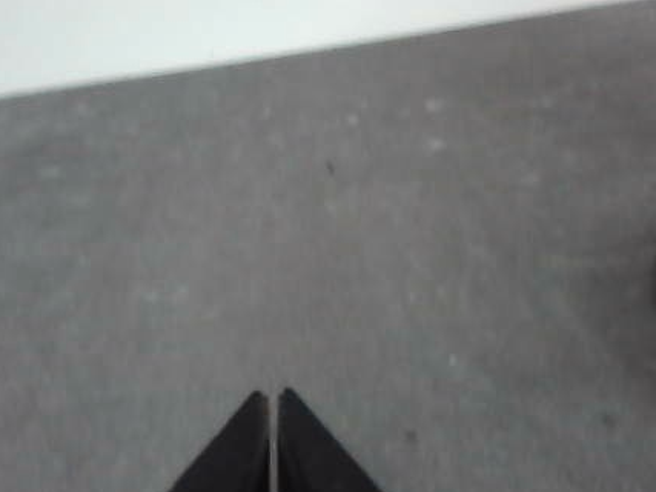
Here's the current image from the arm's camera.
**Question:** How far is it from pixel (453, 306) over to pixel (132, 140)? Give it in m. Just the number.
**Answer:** 0.326

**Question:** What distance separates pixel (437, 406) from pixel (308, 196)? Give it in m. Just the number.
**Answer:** 0.194

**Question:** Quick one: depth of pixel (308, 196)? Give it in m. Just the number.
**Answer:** 0.444

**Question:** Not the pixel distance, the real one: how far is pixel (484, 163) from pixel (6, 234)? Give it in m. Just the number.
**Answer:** 0.312

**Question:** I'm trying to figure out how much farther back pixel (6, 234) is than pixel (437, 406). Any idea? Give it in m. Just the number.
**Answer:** 0.154

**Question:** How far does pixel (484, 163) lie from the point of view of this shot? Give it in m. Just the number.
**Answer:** 0.458

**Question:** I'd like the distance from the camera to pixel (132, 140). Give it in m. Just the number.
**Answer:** 0.553

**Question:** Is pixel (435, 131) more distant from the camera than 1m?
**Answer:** nope

